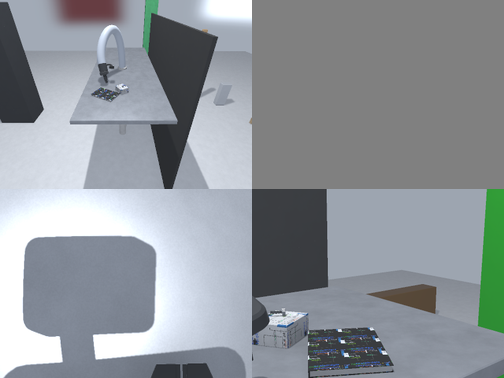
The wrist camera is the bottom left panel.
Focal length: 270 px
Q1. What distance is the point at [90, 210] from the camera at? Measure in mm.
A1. 116 mm

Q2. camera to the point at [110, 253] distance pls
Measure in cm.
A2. 11.6 cm

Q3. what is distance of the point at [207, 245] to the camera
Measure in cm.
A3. 12.4 cm

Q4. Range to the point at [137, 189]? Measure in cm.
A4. 11.9 cm

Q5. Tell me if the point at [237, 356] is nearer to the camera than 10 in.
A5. yes

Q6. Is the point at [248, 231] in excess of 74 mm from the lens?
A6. yes

